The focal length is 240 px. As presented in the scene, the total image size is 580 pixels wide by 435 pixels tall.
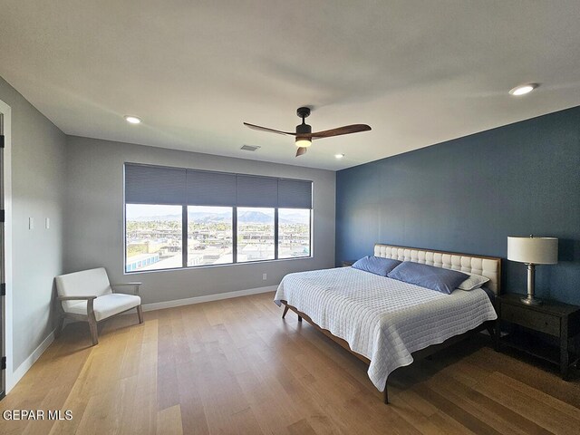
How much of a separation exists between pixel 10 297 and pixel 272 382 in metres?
2.43

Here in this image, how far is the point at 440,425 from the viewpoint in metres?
1.75

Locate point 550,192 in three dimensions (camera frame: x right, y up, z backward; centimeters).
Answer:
(289, 28, -266)

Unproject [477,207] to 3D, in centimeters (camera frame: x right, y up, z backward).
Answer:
(256, 13, -327)

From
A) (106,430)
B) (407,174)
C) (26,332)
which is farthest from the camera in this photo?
(407,174)

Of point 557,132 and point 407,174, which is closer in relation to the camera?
point 557,132

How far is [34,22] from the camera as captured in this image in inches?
55.2

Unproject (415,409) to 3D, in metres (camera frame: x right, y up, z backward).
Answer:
(1.00, -1.52, -1.90)

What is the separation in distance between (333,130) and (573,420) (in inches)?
115

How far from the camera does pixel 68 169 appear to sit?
338 centimetres

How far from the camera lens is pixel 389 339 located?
2.04m

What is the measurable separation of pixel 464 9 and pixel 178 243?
4.39 m

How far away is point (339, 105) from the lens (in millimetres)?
2420

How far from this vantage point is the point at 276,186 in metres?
5.06

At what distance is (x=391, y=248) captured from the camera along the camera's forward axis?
14.1 ft

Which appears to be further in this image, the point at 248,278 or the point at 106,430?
the point at 248,278

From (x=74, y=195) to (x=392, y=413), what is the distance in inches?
179

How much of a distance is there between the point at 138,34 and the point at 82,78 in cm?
91

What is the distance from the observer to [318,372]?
235 centimetres

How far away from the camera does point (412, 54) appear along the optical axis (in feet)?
5.50

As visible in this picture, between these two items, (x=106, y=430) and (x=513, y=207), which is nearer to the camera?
(x=106, y=430)

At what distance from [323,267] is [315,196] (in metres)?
1.69

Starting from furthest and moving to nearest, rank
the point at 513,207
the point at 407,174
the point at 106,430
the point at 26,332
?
the point at 407,174, the point at 513,207, the point at 26,332, the point at 106,430
